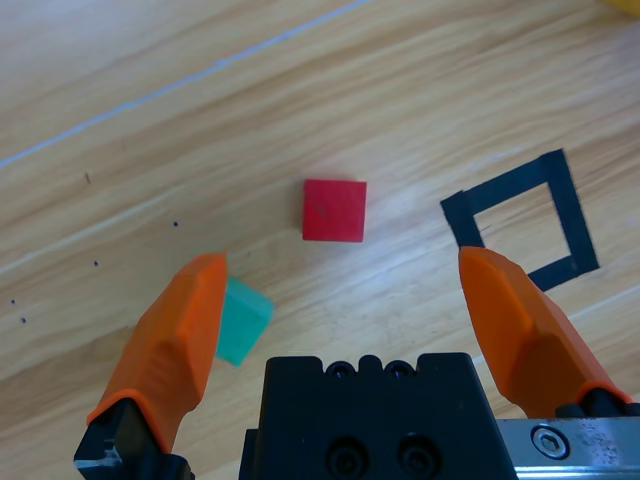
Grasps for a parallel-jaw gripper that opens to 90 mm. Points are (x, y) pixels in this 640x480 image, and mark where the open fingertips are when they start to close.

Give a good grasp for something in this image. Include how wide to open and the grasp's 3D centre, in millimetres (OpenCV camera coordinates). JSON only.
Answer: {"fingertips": [[287, 208], [375, 209]], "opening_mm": 64, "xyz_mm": [9, -25, 289]}

